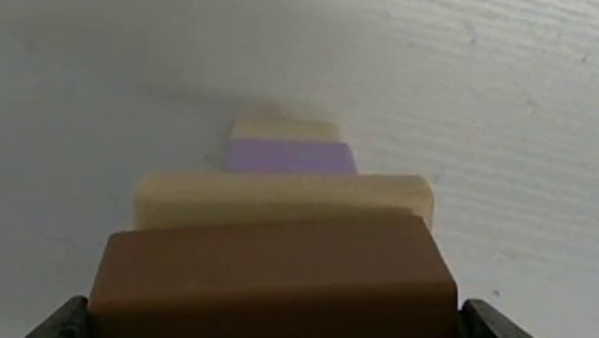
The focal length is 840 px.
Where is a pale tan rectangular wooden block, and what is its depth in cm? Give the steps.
Location: (172, 200)
Edge pixels: (135, 201), (433, 201)
Span in the image = 433 − 135 = 298 px
Physical span ≈ 5.7 cm
Distance = focal length × physical span / span in the image = 840 × 5.7 / 298 = 16.1 cm
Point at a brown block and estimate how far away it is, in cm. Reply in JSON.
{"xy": [300, 328], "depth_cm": 13.1}
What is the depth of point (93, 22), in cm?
22.5
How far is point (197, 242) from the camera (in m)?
0.150
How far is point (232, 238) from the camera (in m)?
0.152
